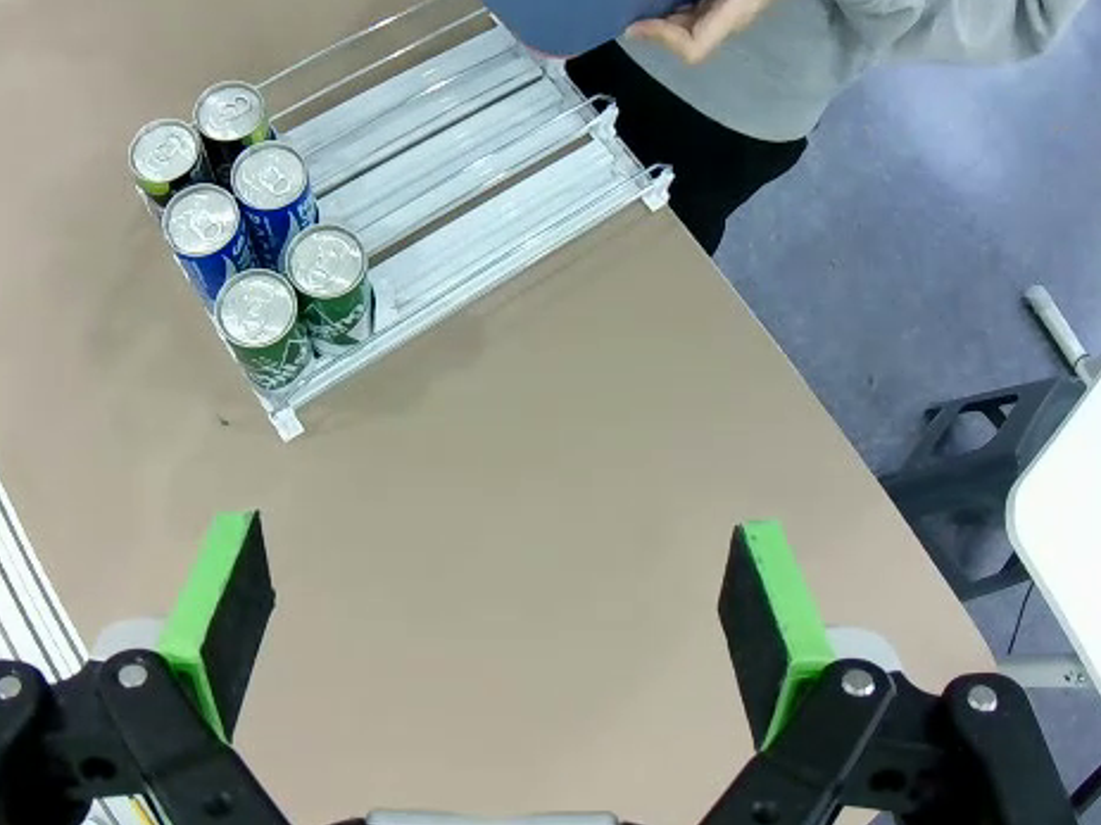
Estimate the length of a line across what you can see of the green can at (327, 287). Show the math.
Real span ≈ 4.5 cm
Edges: (300, 298), (367, 273)
Span in the image = √((367 − 300)² + (298 − 273)²) = 72 px
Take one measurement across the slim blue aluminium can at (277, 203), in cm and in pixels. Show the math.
Real span ≈ 4.7 cm
Edges: (243, 215), (310, 192)
Span in the image = √((310 − 243)² + (215 − 192)²) = 71 px
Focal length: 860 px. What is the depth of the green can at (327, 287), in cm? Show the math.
Depth = focal length × real span / span in the image = 860 × 4.5 / 72 = 53.8 cm
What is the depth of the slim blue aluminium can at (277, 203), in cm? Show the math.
Depth = focal length × real span / span in the image = 860 × 4.7 / 71 = 56.9 cm
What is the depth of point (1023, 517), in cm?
66.0
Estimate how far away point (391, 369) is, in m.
0.657
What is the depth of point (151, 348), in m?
0.647
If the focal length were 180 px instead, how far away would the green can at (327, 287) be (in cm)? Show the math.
Depth = focal length × real span / span in the image = 180 × 4.5 / 72 = 11.2 cm
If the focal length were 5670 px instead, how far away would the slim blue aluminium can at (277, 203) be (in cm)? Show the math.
Depth = focal length × real span / span in the image = 5670 × 4.7 / 71 = 375.3 cm
